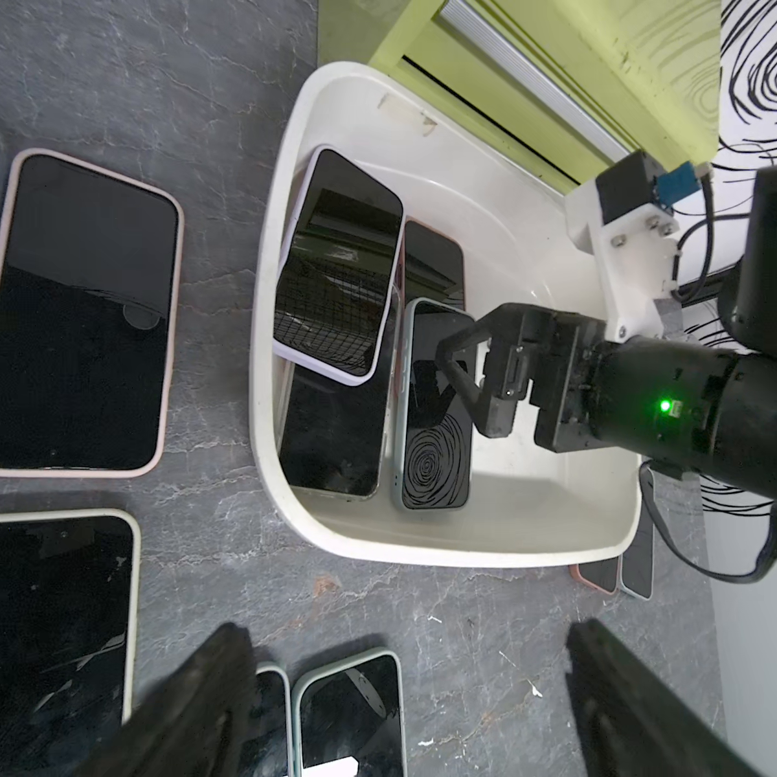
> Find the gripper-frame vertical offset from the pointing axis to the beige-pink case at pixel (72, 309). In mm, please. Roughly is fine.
26 mm up
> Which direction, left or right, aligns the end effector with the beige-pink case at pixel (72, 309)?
left
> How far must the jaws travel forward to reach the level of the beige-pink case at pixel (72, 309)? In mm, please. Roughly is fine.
~147 mm
